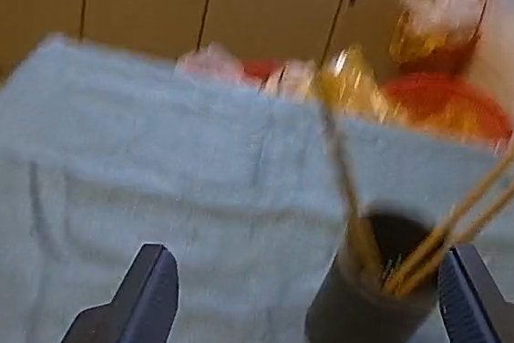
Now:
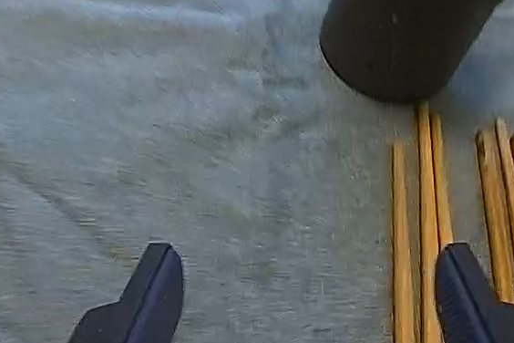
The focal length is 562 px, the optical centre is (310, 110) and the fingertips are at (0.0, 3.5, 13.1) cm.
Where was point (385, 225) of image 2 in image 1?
out of view
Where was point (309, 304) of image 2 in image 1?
out of view
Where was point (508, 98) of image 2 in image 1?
out of view
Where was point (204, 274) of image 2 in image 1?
out of view
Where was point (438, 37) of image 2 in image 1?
[387, 328]
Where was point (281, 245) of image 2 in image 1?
out of view
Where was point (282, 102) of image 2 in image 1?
out of view
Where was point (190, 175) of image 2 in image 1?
out of view
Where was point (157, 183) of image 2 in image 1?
out of view
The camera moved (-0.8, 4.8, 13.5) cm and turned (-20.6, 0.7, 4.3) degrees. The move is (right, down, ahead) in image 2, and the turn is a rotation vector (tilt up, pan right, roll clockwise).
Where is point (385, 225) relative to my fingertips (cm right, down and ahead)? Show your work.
In image 1: out of view, so can't triangulate
Estimated depth ~ 23.5 cm
Right of the camera = (x - centre x) * depth / focal length = (385 - 310) * 23.5 / 562 = 3.1 cm
Down from the camera = (y - centre y) * depth / focal length = (225 - 110) * 23.5 / 562 = 4.8 cm
Offset = (right, down, depth) - fingertips = (3.1, 4.8, 23.5) - (0.0, 3.5, 13.1) = (3.1, 1.3, 10.4) cm
If I closed now, would that point be between the fingertips? no
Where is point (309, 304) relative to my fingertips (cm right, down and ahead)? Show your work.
In image 1: out of view, so can't triangulate
Estimated depth ~ 20.5 cm
Right of the camera ~ 0.0 cm
Down from the camera ~ 7.4 cm
Offset = (right, down, depth) - fingertips = (0.0, 7.4, 20.5) - (0.0, 3.5, 13.1) = (0.0, 3.9, 7.4) cm
If I closed now, would that point be between the fingertips? no
